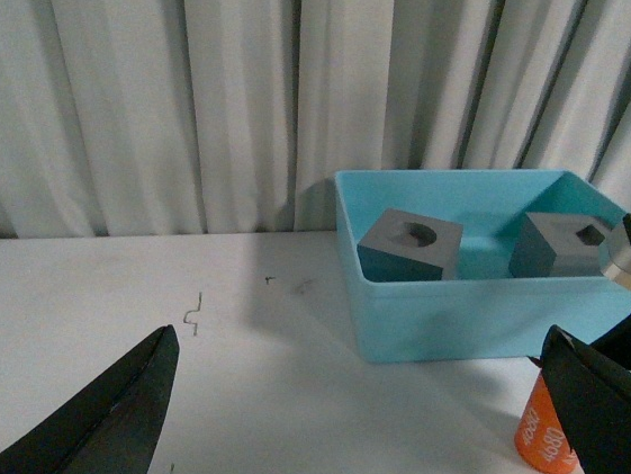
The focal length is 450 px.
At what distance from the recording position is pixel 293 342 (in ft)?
1.51

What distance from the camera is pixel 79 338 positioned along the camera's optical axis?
460 mm

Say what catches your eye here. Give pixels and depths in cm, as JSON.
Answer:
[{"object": "round-recess cube", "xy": [411, 247], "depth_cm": 45.5}, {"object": "cylinder", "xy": [541, 443], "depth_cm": 32.6}, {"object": "square-recess cube", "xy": [558, 244], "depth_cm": 46.4}, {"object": "blue box", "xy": [445, 318], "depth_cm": 39.7}]

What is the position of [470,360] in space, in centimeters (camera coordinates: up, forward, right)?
(-12.2, 44.2, 15.2)

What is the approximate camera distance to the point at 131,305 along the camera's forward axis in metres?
0.51

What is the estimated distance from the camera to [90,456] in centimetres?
6.8

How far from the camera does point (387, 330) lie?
1.324 ft

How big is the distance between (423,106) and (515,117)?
0.12 meters

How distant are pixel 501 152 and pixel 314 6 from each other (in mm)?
306

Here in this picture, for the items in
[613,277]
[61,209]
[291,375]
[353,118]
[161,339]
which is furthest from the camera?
[61,209]

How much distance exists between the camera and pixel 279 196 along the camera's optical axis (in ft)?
2.01

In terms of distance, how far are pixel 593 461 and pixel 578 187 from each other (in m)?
0.57

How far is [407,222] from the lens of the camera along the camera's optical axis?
0.50 meters

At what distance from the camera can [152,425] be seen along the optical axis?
0.287ft

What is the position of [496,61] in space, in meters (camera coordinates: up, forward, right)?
(0.207, 0.529, 0.214)

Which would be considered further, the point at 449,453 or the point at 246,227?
the point at 246,227

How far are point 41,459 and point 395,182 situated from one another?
551 mm

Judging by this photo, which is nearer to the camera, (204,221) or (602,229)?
(602,229)
